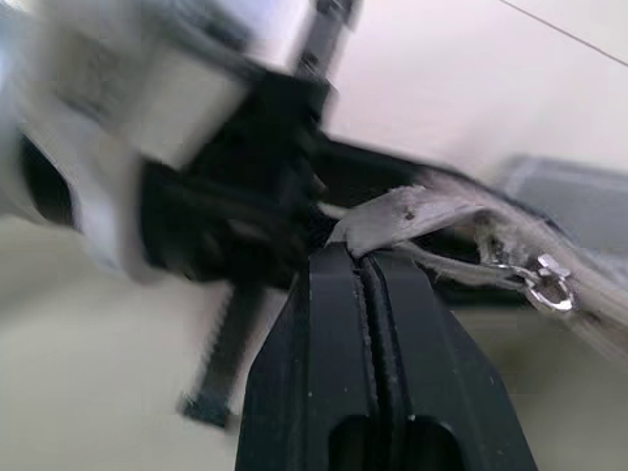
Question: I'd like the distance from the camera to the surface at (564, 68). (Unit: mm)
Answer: 252 mm.

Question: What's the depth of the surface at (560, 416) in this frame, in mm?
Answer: 137 mm.

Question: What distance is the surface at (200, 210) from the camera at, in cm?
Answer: 11.5 cm.

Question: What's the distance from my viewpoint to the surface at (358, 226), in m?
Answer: 0.106 m.

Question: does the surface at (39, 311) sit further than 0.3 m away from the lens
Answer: No.

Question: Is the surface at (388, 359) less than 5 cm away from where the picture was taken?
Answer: No.

